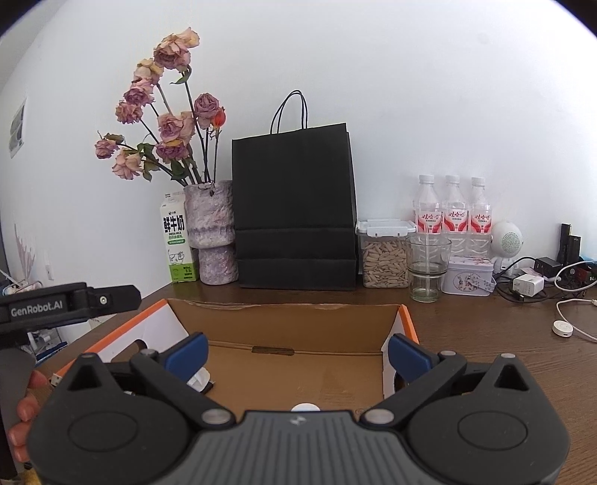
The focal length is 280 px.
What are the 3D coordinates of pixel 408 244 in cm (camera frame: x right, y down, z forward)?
(20.5, -4.7, 49.4)

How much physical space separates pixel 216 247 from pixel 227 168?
21.0cm

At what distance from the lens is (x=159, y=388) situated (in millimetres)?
63

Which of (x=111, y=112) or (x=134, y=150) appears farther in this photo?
(x=111, y=112)

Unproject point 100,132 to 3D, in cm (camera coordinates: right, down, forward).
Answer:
(-73.7, -50.8, 73.6)

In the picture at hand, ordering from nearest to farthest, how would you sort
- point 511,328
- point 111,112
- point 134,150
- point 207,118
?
point 511,328
point 207,118
point 134,150
point 111,112

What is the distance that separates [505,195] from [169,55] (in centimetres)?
74.4

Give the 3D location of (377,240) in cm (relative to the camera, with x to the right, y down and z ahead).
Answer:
(14.9, -5.4, 51.3)

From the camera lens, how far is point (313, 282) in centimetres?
56.4

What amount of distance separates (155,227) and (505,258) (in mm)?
956

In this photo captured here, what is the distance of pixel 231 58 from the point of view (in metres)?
0.563

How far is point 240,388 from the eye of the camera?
289mm

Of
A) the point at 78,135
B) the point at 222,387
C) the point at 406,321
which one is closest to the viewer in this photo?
the point at 406,321

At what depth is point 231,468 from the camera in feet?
0.129

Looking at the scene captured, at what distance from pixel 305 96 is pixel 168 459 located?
2.235 feet

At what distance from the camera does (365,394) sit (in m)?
0.264

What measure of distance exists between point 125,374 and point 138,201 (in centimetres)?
87.1

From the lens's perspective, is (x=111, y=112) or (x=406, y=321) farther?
(x=111, y=112)

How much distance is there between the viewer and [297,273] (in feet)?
1.865

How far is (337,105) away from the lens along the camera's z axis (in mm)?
548

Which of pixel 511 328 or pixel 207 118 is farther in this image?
pixel 207 118

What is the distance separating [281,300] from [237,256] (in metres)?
0.147

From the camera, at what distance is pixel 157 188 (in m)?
0.734
